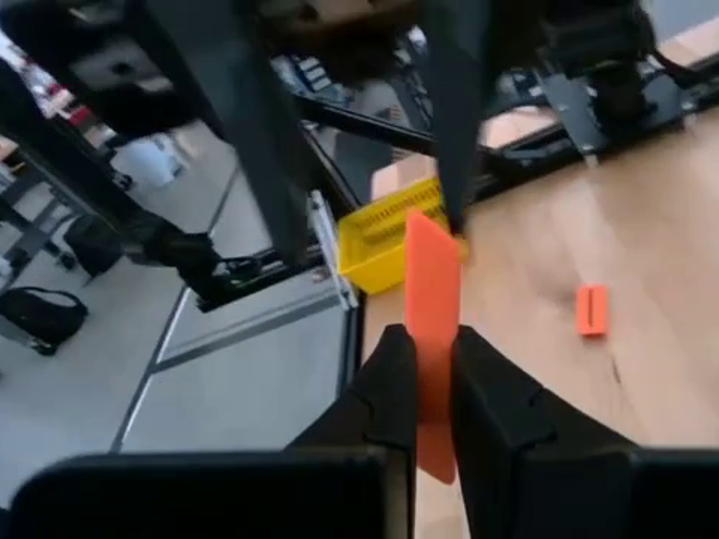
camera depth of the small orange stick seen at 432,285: 4 inches
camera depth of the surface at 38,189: 149 inches
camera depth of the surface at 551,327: 17 inches
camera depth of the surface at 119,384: 97 inches
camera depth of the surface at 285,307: 87 inches
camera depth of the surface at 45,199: 150 inches
